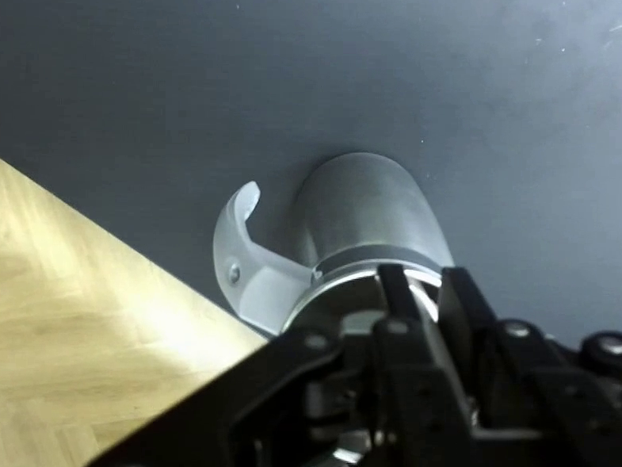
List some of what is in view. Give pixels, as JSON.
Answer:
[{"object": "flask", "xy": [365, 201]}, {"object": "pale brush handle", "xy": [432, 311]}]

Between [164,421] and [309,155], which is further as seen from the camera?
[309,155]

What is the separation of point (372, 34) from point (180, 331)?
1.02m

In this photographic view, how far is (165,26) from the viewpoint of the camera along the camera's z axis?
0.41 meters

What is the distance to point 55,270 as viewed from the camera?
1269mm

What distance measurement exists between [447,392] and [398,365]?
12 millimetres

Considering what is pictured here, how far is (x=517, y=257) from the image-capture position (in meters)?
0.45

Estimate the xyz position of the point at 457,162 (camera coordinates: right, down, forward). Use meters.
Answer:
(0.108, -0.052, 0.426)

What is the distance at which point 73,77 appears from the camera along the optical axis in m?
0.42

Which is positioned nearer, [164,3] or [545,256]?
[164,3]

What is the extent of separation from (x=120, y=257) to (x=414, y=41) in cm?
99.6

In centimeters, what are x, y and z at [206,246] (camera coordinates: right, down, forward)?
(-8.1, 1.0, 45.4)

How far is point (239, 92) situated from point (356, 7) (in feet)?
0.33

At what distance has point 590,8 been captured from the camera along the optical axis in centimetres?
39.0

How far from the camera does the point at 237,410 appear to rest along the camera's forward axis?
9.8 cm

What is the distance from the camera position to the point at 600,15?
39.1 cm

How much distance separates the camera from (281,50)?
40.7cm

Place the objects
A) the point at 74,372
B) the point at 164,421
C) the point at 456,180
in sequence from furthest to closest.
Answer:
the point at 74,372 → the point at 456,180 → the point at 164,421
